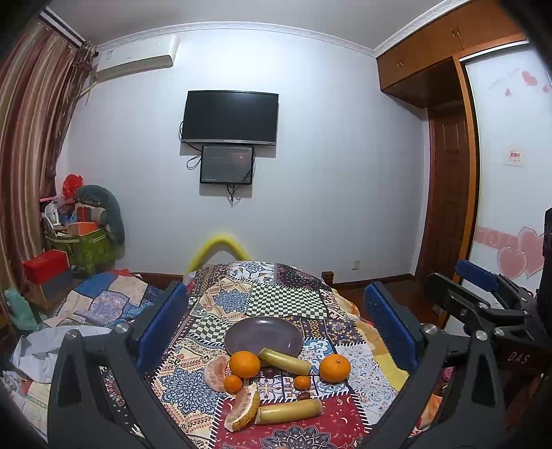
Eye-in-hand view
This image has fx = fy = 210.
(1) Is point x=104, y=275 more remote from the camera than point x=162, y=182? Yes or no?
Solution: no
(2) What's the z-distance of point x=119, y=99 from the camera, in m? Leave out the unit.
Solution: 1.25
(3) If you stretched a string from point x=148, y=211 straight to point x=301, y=224, how long would it be, in m? Leave out the unit.
Solution: 1.28
(4) Tell me how far into the scene point x=148, y=211 sits, measured from the camera. In m, please. Leave out the unit.
Solution: 1.50
